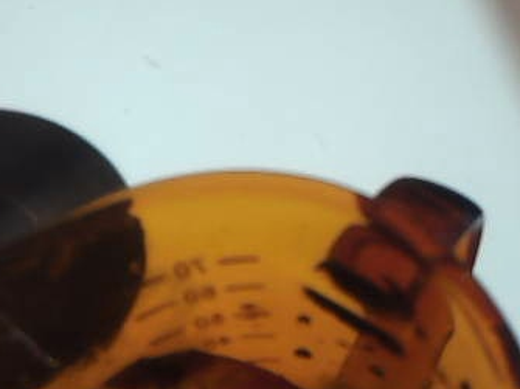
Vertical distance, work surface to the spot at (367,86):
0 centimeters
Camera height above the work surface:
23 centimeters
